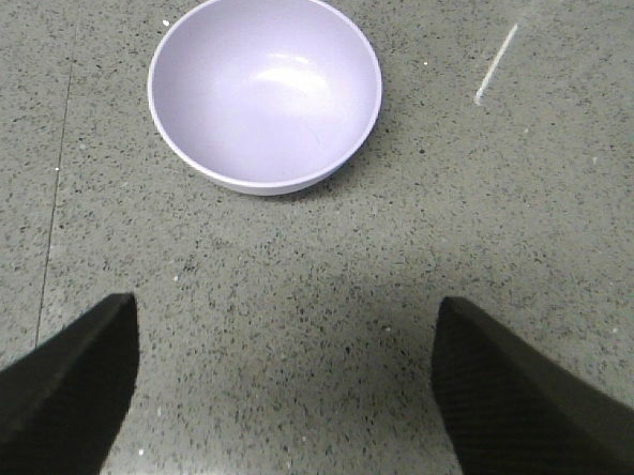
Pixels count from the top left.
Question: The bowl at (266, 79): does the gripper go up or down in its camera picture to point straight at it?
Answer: up

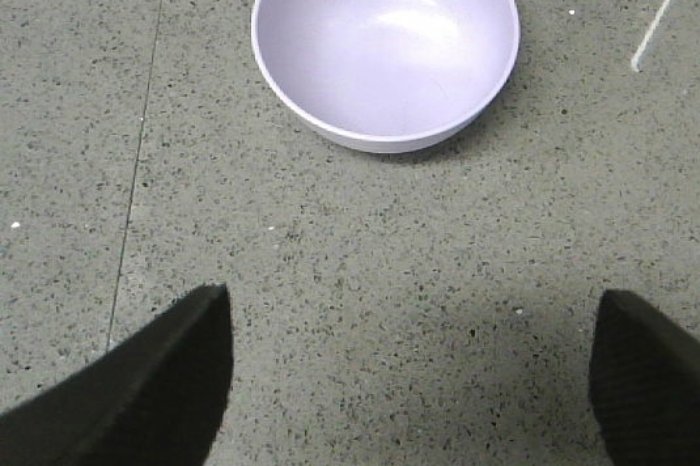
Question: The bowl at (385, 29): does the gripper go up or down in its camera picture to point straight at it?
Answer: up

